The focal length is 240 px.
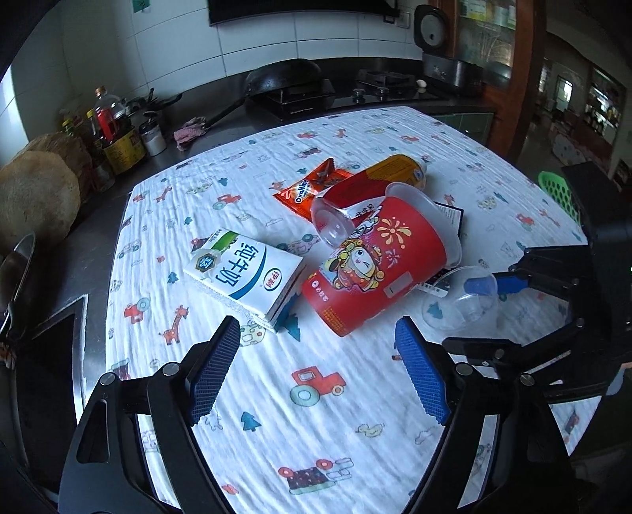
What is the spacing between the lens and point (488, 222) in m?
0.283

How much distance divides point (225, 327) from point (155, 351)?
0.588 ft

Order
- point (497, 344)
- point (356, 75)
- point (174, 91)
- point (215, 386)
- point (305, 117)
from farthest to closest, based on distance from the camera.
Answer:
1. point (356, 75)
2. point (174, 91)
3. point (305, 117)
4. point (497, 344)
5. point (215, 386)

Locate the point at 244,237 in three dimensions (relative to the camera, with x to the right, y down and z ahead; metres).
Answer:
(-0.073, -0.017, 0.235)

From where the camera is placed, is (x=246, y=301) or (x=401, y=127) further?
(x=401, y=127)

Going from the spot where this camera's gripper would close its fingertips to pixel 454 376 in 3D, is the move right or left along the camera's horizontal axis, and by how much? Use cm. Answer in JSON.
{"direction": "right", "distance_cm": 4.9}

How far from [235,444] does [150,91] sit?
0.921 metres

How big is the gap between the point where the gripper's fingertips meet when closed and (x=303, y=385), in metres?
0.090

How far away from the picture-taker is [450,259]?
0.172 metres

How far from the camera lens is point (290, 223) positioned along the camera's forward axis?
0.303m

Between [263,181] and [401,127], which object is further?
[401,127]

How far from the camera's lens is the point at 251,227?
1.002ft

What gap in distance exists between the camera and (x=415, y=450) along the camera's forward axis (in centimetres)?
13.6

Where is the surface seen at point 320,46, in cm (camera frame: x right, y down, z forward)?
(1.2, -95.7, 81.8)

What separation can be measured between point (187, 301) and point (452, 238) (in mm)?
266

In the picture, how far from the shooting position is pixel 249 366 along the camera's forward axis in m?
0.195

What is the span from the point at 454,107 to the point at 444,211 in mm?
814

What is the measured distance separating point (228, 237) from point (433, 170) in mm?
339

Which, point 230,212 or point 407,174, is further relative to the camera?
point 230,212

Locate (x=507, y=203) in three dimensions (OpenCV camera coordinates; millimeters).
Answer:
(314, -86, 309)

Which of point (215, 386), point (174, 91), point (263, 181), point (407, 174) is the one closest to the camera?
point (215, 386)

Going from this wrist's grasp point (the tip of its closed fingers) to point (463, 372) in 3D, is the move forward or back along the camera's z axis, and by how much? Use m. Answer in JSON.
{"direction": "back", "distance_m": 0.061}

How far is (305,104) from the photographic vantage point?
2.198ft

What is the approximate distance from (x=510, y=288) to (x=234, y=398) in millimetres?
253

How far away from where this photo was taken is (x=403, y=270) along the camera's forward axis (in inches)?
6.53

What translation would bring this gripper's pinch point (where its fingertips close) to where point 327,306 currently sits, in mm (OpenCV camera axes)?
(7, 2, 41)

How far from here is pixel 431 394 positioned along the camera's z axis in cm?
7.3
